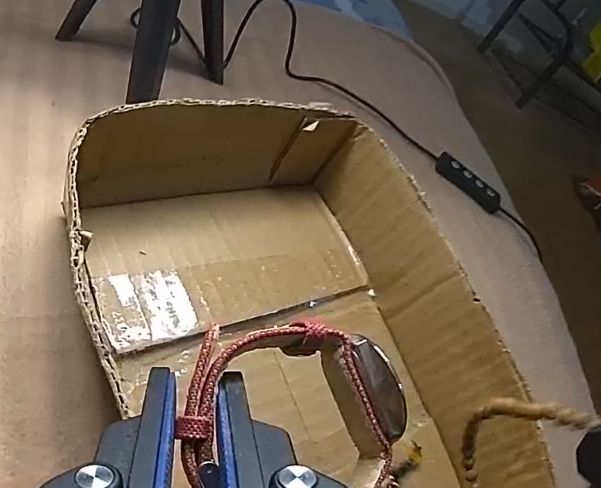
Q: What's the camera's distance to the surface at [90, 459] in centimetres? Number only.
A: 16.7
Q: How much further from the camera does the surface at [481, 181] appear to be than the surface at [197, 407] in centimetres? Number only.
A: 30.9
Q: Report the depth value at the surface at [314, 273]. I need it in centimetres. Number only.
A: 26.9
Q: Need depth of the surface at [456, 329] from the camera. I need it in centimetres. Number only.
A: 24.6
Q: Where along the depth axis is the surface at [444, 301], counting from the camera in centimetres? Number only.
A: 25.1
